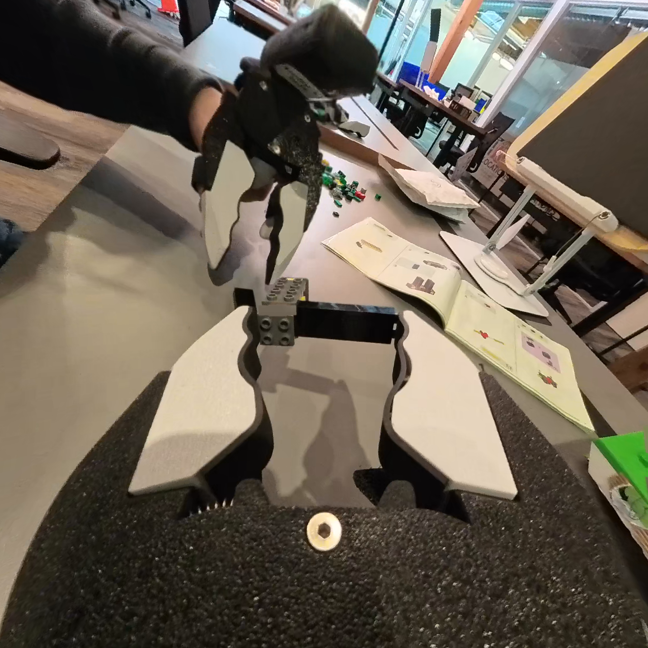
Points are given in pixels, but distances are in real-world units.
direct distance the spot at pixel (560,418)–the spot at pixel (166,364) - 41 cm
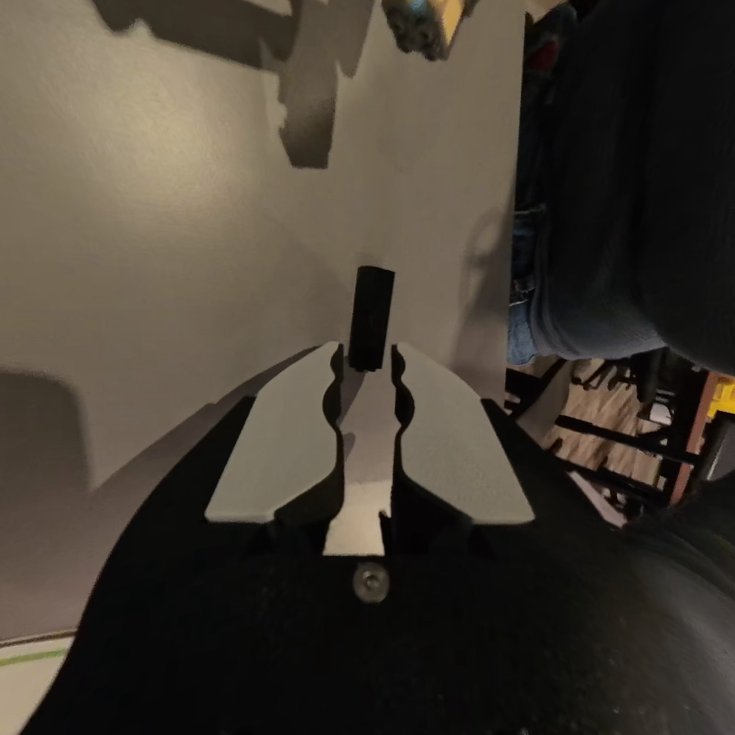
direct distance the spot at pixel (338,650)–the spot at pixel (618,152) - 31 cm
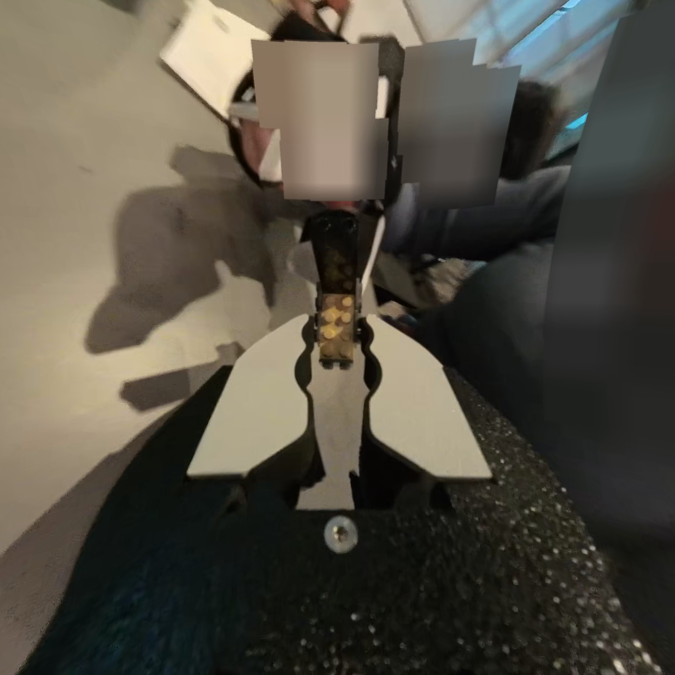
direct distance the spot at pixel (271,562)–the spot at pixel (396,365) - 6 cm
